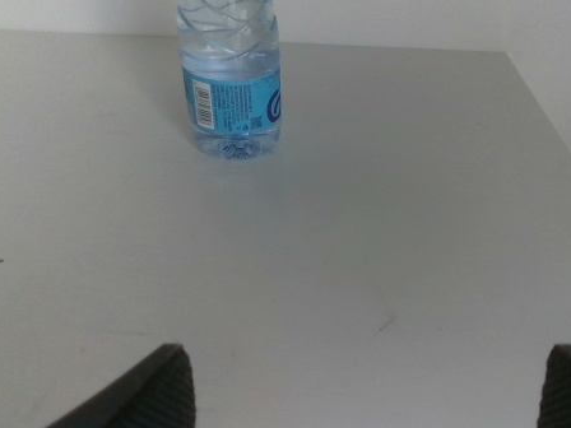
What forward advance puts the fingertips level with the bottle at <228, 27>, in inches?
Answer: 11.2 inches.
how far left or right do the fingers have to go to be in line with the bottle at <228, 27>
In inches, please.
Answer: 3.0 inches to the left.
